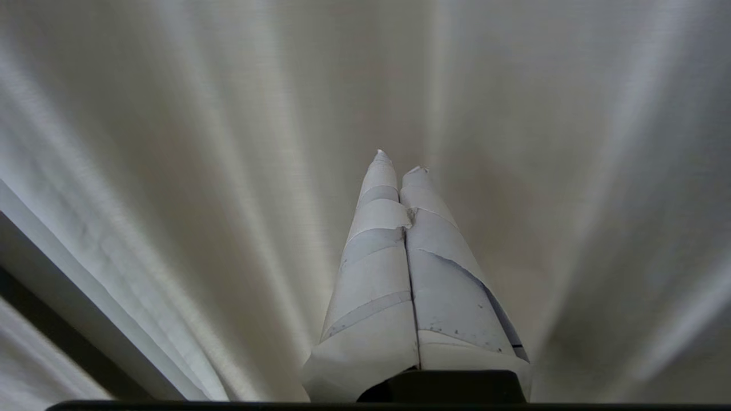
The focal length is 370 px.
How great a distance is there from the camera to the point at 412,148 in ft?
1.17

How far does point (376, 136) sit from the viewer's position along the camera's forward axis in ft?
1.16

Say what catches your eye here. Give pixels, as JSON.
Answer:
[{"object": "curtains", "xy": [172, 142]}, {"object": "similar dark band", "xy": [52, 337]}]

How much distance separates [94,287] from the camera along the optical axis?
446mm

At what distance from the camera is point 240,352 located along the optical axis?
60.0 cm

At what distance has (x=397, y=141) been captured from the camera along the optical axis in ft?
1.17

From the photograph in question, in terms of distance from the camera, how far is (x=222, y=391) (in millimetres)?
672
